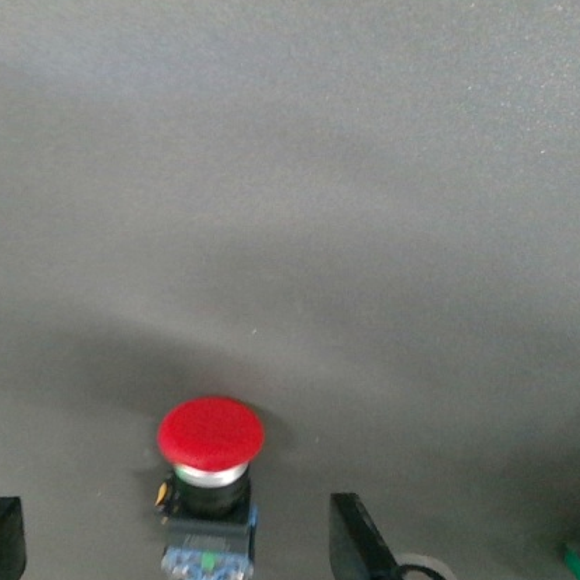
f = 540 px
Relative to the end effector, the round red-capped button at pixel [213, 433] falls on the right.
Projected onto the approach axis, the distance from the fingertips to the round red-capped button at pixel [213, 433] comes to 1.3 in.
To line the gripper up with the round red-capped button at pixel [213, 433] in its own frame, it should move 0.4 in right and 0.8 in up.
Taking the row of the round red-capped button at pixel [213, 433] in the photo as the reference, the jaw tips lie below it.
